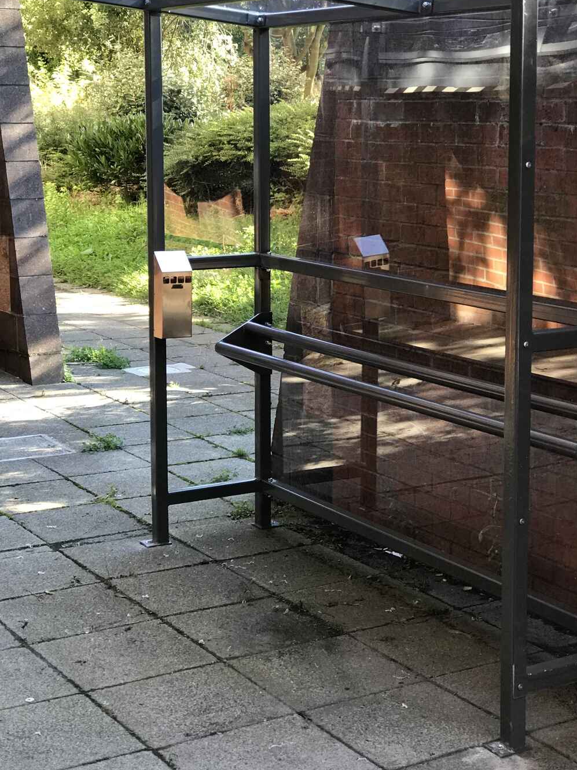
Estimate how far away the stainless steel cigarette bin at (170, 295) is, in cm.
472.7
